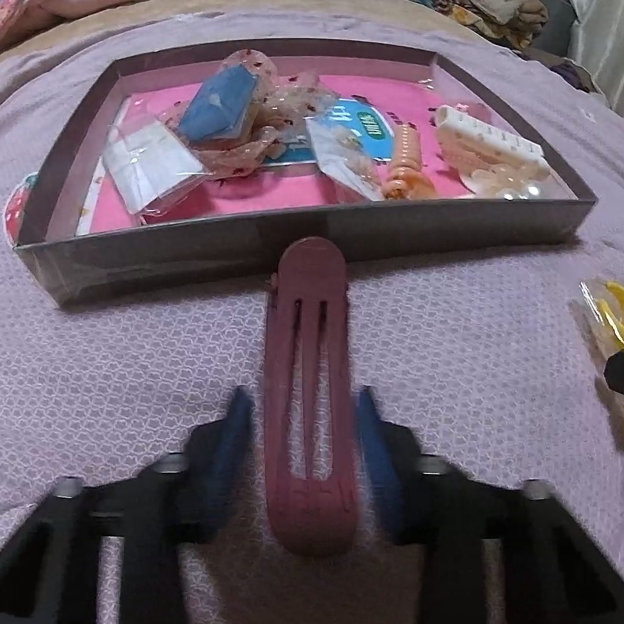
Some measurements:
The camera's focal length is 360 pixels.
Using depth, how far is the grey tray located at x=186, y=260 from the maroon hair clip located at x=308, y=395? ~6.7 cm
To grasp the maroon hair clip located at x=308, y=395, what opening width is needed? ~2.9 cm
